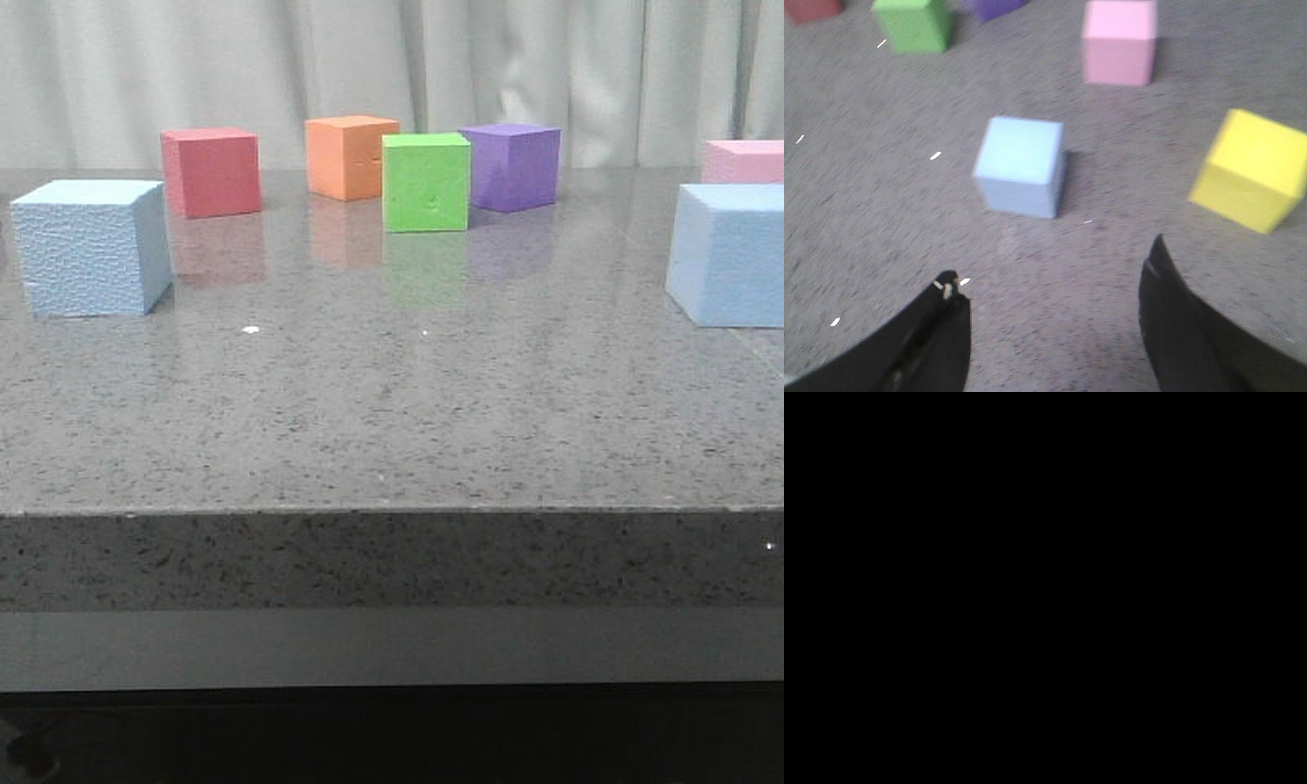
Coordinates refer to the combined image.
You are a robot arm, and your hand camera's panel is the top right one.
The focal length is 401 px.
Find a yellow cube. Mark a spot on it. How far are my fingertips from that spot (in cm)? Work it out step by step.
Where the fingertips would meet: pixel (1053, 296), depth ~ 11.7 cm
Yellow cube: pixel (1254, 171), depth ~ 28.8 cm
Forward = object depth - fingertip depth = 28.8 - 11.7 = 17.1 cm
Right of the fingertips ~ 14.7 cm
Down from the fingertips ~ -4.3 cm
Total distance = sqrt(forward**2 + right**2 + down**2) = sqrt(17.1**2 + 14.7**2 + (-4.3)**2) = 23.0 cm
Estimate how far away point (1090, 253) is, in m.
0.328
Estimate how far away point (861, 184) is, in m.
0.379
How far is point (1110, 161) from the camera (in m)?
0.374
